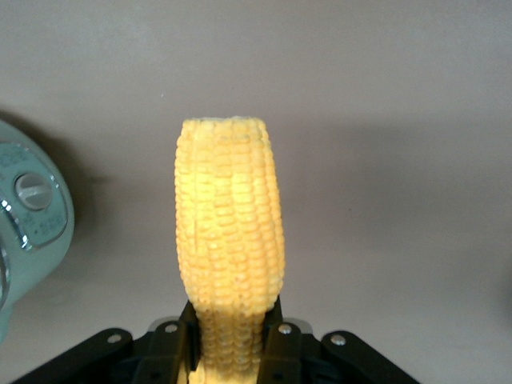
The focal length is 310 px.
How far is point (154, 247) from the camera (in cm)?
44.6
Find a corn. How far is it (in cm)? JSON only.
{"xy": [230, 240], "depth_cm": 11.8}
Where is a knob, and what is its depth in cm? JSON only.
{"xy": [34, 191], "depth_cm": 32.8}
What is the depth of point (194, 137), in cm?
12.1
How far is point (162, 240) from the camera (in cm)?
44.1
